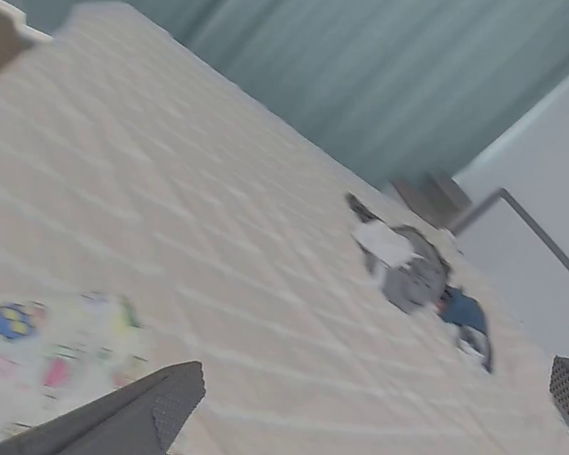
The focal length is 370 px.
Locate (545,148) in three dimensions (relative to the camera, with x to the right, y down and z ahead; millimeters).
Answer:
(1489, -437, 1751)

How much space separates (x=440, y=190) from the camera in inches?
85.85

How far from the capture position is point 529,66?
1.662 metres

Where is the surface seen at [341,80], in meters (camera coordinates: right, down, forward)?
(0.245, -0.679, 1.617)

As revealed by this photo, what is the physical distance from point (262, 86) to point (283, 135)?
0.443m

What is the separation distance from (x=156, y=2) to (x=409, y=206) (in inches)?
63.06

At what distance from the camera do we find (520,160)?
186.0cm

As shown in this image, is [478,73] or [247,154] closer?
[247,154]

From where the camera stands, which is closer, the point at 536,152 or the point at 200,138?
the point at 200,138

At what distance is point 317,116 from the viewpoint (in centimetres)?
173.0

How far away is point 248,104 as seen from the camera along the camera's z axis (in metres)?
1.255

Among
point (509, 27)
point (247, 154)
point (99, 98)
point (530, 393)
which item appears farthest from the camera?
point (509, 27)

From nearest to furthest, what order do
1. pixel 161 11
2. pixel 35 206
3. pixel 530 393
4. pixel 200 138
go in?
pixel 35 206
pixel 200 138
pixel 530 393
pixel 161 11

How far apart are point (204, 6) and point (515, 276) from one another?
6.215 feet

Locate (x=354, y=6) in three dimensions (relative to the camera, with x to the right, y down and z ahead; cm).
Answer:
(26.1, -93.3, 138.5)

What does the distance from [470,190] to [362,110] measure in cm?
90.1

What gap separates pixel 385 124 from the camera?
1819 millimetres

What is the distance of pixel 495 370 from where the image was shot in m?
1.066

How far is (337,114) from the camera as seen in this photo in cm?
173.6

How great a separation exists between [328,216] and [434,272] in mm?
354

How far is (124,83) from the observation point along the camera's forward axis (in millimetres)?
762

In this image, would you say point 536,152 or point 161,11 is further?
point 536,152

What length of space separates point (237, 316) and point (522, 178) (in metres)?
1.928
